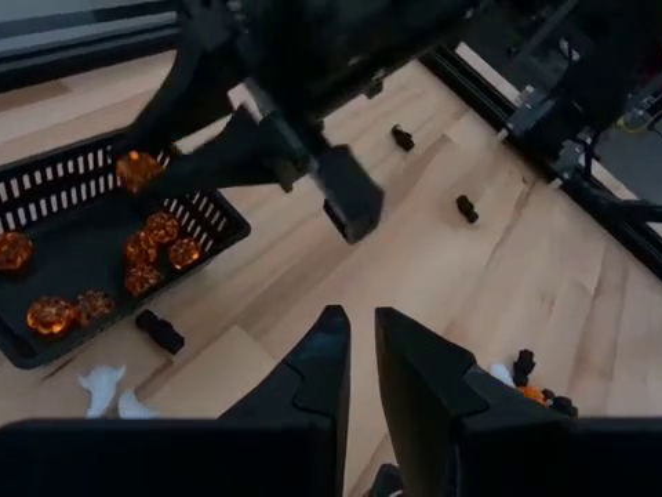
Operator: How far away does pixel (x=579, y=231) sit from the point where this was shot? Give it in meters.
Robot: 0.641 meters
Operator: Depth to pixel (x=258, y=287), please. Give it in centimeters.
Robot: 34.9 centimeters
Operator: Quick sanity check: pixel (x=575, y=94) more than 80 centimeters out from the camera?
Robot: no
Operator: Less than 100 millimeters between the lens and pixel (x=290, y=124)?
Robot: no
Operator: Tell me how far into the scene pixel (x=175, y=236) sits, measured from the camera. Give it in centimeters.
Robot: 33.0 centimeters
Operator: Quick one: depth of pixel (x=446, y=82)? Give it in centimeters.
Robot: 71.0 centimeters
